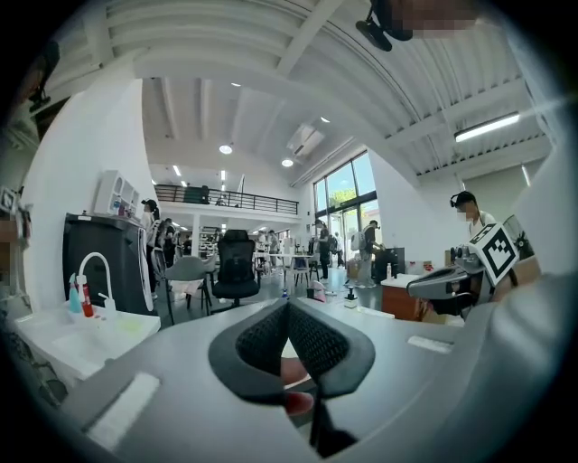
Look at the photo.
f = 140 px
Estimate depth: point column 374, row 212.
I'd say 4185 millimetres.
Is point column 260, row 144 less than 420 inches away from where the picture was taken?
yes
